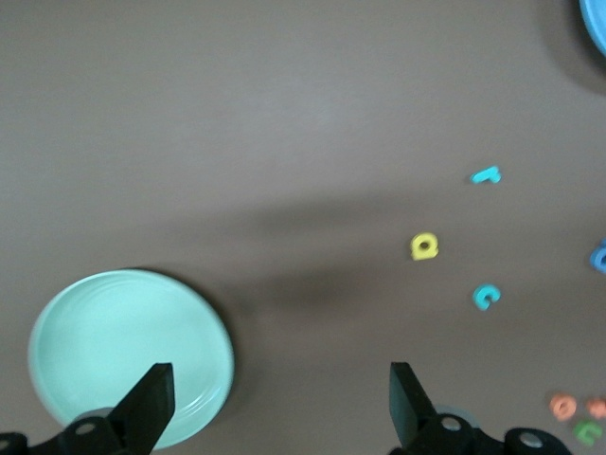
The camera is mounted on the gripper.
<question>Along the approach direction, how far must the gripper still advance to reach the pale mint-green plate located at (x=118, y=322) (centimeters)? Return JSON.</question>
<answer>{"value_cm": 21.4}</answer>
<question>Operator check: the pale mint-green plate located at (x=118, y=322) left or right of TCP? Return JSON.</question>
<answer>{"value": "left"}</answer>
